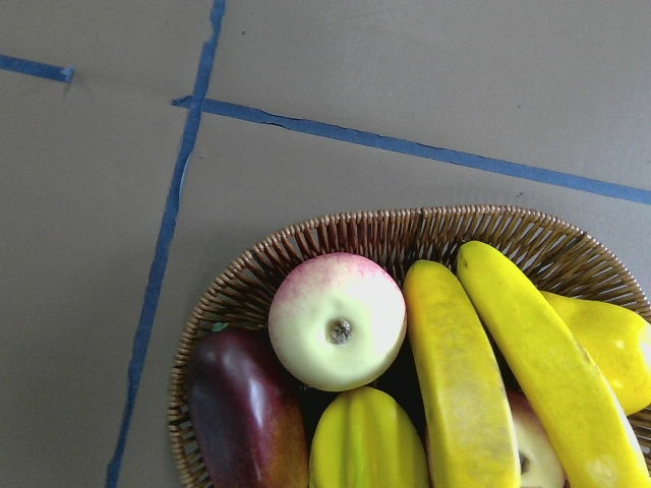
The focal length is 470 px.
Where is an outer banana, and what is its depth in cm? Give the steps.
Pixel: (568, 391)
Opposite edges: (520, 385), (584, 350)
Size in the image = sqrt((584 - 520)**2 + (385 - 350)**2) = 73 px
Actual size ~ 3.4 cm
Distance = focal length * actual size / size in the image = 470 * 3.4 / 73 = 21.9 cm
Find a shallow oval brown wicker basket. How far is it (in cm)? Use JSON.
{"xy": [556, 254], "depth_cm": 29.0}
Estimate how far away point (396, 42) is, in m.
0.334
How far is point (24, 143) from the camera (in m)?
0.318
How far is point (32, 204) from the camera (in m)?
0.315
